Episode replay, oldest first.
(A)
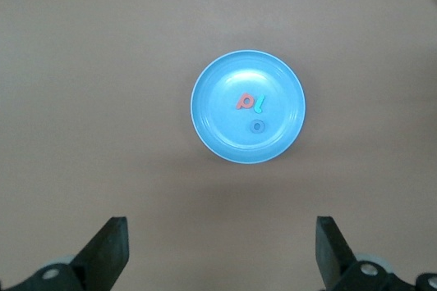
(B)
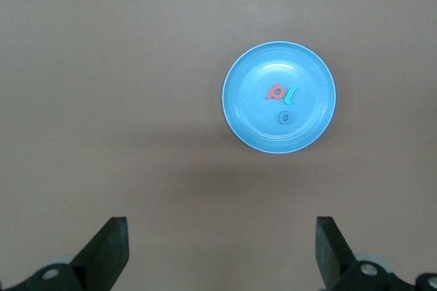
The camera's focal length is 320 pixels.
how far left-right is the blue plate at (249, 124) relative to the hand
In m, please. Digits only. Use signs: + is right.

0.020

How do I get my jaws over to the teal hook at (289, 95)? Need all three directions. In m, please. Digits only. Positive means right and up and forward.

0.092, 0.041, 0.409

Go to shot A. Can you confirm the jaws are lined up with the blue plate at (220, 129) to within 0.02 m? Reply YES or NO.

NO

